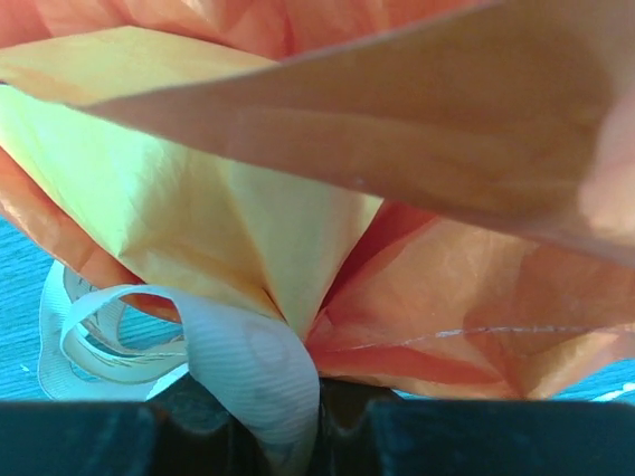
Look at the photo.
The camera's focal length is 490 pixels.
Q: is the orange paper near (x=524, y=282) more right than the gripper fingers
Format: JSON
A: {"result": true}
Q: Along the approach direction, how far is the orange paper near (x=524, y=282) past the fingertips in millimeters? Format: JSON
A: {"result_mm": 9}
